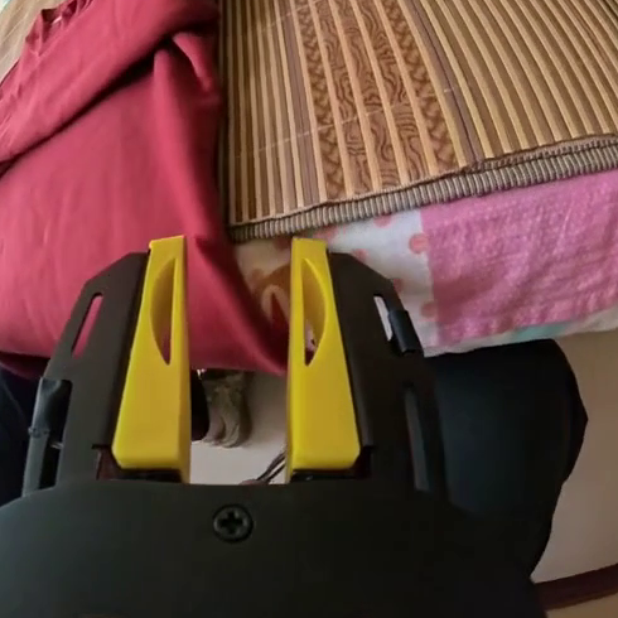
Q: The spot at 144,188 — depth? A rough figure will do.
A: ~18 cm.
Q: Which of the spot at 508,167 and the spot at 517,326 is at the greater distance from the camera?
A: The spot at 517,326.
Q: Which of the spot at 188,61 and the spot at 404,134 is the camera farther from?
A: The spot at 188,61.
